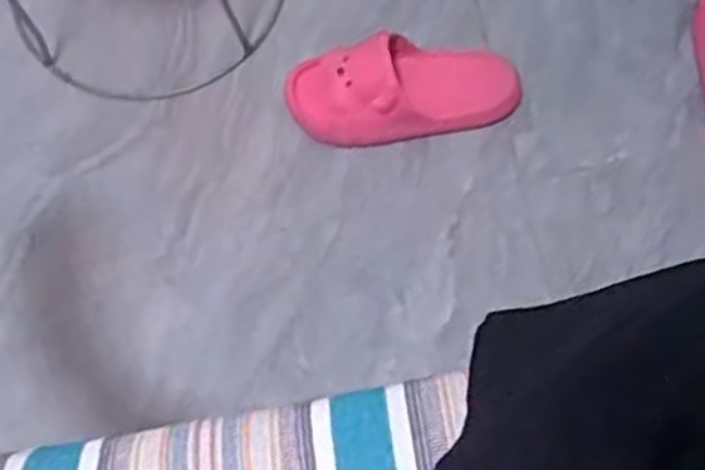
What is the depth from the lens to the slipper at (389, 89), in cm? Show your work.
Edge pixels: (288, 107), (514, 67)
Physical size across the line of sight ≈ 27.9 cm
Apparent size = √((514 − 288)² + (107 − 67)²) = 230 px
Focal length ≈ 860 px
Distance from the camera = focal length × physical size ÷ apparent size = 860 × 27.9 ÷ 230 = 104.3 cm
